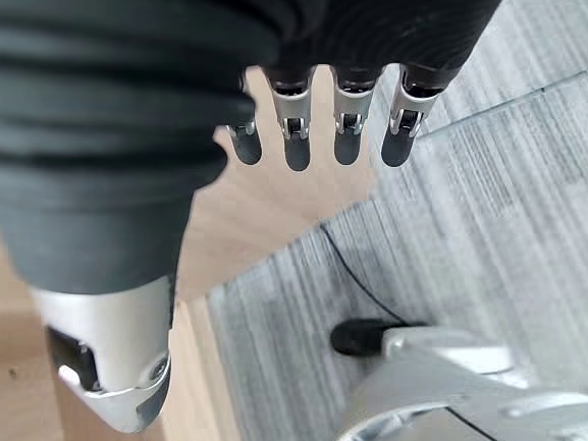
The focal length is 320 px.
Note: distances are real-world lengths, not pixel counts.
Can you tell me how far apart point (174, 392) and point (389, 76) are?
2.421 ft

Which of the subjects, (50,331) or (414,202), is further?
(414,202)

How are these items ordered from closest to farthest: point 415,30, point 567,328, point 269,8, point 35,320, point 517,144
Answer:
point 269,8, point 415,30, point 35,320, point 567,328, point 517,144

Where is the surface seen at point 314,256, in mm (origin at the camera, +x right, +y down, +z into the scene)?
(40, 72, 644)

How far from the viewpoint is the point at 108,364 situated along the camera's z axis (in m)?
0.075

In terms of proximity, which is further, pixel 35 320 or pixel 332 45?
pixel 35 320

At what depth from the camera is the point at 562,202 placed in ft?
1.837

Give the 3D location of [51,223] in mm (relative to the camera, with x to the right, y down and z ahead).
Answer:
(-39, 1, 51)

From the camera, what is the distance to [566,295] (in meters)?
0.538

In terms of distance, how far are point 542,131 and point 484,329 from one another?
1.183 feet

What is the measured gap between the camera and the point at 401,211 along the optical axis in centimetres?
61.9

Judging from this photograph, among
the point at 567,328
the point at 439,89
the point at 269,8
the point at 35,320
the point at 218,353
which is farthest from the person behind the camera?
the point at 218,353

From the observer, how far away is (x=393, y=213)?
62.2 cm

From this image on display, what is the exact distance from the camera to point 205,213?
0.308 meters

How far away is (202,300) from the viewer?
66.2 centimetres

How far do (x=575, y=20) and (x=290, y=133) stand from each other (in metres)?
0.741

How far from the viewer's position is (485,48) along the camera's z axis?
24.73 inches

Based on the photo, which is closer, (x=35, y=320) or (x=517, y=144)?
(x=35, y=320)

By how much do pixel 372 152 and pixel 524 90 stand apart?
283mm

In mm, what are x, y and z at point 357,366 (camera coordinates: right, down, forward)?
(117, 272, 595)

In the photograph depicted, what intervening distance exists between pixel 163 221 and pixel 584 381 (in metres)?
0.714

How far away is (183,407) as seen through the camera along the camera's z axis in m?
0.577

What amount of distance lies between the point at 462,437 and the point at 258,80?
24.4 cm
